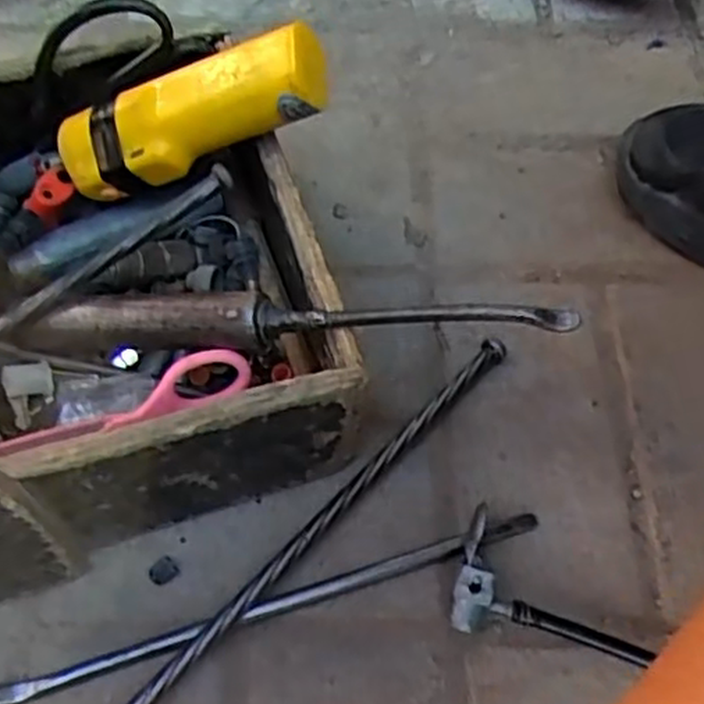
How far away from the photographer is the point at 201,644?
363mm

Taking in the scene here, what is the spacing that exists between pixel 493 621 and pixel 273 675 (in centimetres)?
10.5

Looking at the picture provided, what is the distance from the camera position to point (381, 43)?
21.60 inches

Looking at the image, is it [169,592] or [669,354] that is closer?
[169,592]

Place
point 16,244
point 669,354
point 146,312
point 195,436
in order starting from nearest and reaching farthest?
point 195,436 → point 146,312 → point 16,244 → point 669,354

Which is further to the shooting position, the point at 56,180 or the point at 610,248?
the point at 610,248

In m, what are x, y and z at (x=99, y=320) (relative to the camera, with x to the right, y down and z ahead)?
(-0.113, -0.014, 0.366)

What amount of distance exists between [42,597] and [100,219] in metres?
0.190

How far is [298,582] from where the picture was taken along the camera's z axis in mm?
394

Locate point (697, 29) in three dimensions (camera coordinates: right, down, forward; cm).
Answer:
(24.1, -22.5, 58.0)

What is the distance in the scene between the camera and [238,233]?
1.441 feet

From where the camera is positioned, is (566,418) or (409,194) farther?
(409,194)

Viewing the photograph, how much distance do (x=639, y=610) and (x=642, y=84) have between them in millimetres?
347

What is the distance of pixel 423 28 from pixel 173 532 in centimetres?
37.4

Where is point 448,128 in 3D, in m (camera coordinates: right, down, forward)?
(0.061, -0.141, 0.519)

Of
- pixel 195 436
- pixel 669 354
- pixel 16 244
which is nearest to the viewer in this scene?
pixel 195 436

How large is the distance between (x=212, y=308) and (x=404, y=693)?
0.193 meters

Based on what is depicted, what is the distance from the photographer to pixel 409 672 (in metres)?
0.375

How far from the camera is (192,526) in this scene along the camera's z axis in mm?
403

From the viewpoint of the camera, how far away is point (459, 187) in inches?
19.69

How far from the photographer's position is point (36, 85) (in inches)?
15.66

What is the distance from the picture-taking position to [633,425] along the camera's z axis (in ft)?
1.438

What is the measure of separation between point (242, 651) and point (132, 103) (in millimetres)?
260
